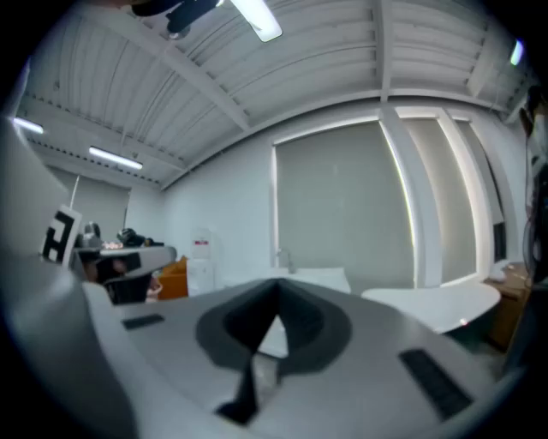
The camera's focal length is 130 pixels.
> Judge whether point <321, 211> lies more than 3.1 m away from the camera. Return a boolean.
false
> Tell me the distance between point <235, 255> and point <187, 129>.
It comes to 2.22 m.
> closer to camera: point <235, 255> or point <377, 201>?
It's point <377, 201>.
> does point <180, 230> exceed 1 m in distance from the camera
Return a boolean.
true
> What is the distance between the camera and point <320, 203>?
Approximately 1.39 m.
